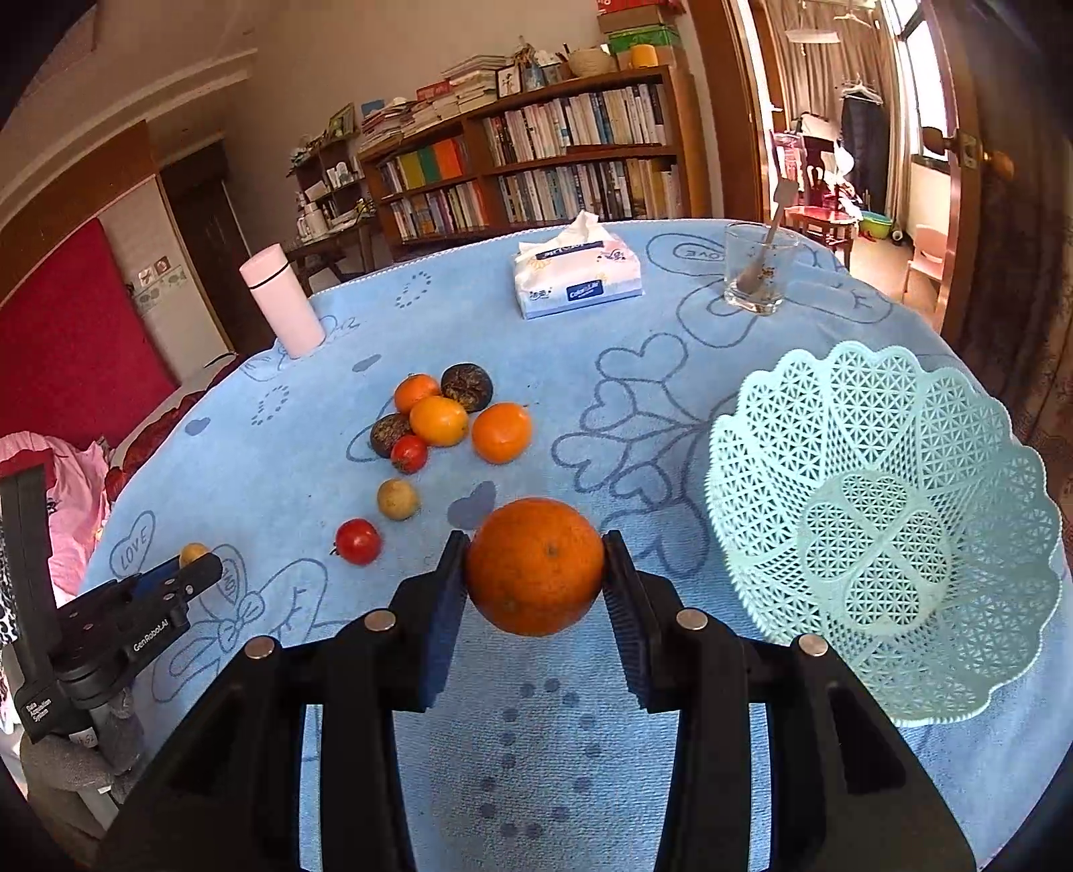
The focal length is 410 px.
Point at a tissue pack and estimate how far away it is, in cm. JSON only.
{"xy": [583, 267], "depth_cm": 37.7}
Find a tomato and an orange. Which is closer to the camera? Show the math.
Tomato: pixel (355, 540), depth ≈ 22.5 cm
Orange: pixel (534, 558), depth ≈ 9.9 cm
Depths: 9.9 < 22.5
Closer: orange
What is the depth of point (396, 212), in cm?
185.9
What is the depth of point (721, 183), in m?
1.076
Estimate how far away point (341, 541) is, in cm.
22.6
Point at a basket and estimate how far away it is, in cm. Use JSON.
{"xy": [880, 513], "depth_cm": 16.5}
